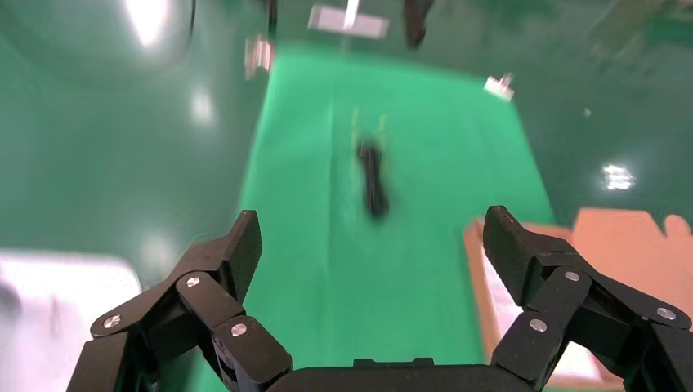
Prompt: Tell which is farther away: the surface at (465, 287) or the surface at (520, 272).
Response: The surface at (465, 287)

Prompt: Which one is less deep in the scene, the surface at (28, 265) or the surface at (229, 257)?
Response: The surface at (229, 257)

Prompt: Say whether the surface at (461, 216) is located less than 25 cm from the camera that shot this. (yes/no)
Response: No

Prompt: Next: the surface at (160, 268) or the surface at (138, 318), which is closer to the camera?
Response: The surface at (138, 318)

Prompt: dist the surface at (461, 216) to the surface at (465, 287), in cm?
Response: Approx. 13.1 cm

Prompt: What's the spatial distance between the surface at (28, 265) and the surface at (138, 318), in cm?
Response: Approx. 49.4 cm

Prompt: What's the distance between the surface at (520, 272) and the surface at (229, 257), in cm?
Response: Approx. 9.5 cm

